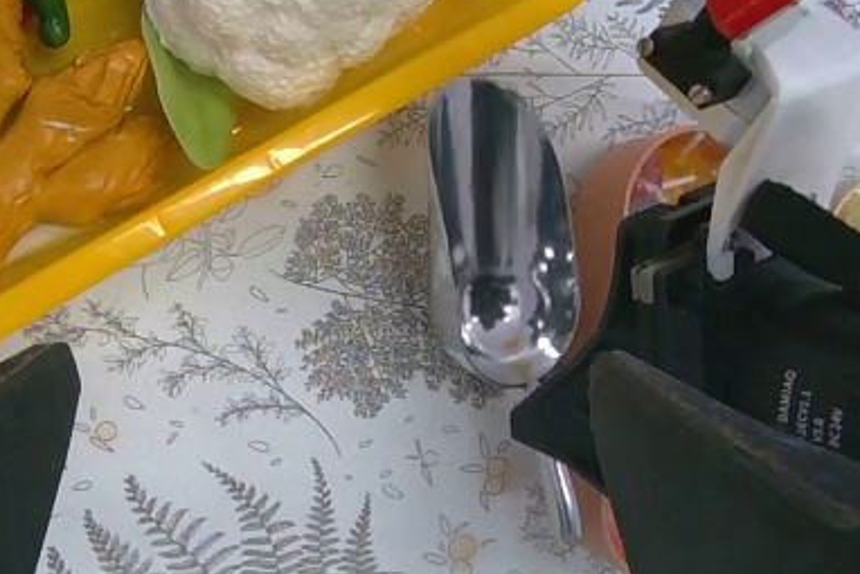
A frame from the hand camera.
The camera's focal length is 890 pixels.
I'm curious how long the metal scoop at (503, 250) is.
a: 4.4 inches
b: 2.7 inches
a
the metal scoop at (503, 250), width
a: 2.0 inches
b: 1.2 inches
a
